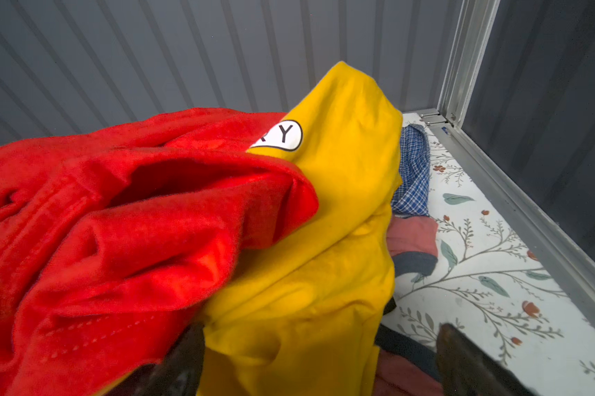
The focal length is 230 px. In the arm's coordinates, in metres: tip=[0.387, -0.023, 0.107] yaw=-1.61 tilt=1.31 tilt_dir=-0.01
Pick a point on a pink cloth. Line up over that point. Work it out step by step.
Pink cloth: pixel (413, 232)
Going straight down, the gripper lands at: (323, 358)
Error right in the picture ≈ 0.082 m
Error up in the picture ≈ 0.106 m
Picture right, in the arm's axes = (cos(yaw), sin(yaw)) = (cos(-1.61), sin(-1.61)) = (-0.039, -0.999)
Picture up, in the arm's axes = (-sin(yaw), cos(yaw)) = (0.999, -0.039)
Move = error right × picture right + error up × picture up = 0.082 × (-0.039, -0.999) + 0.106 × (0.999, -0.039) = (0.103, -0.086) m
New position = tip + move = (0.387, -0.023) + (0.103, -0.086) = (0.490, -0.109) m
Distance to move = √(0.103² + (-0.086)²) = 0.134 m
Already lined up (within 0.02 m)? 0.134 ≥ 0.02, so no
